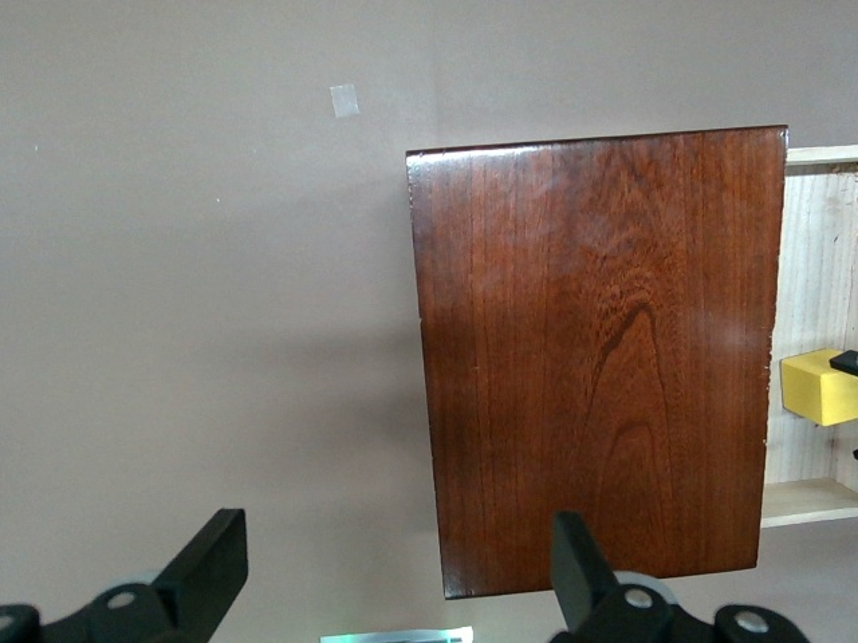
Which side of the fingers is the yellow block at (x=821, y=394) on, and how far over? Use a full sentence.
Laterally, the yellow block at (x=821, y=394) lies away from the gripper tips by 13.3 in to the right.
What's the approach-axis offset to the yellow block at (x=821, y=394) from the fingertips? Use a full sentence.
Only counting the approach direction, the yellow block at (x=821, y=394) is forward of the fingertip plane by 10.6 in.
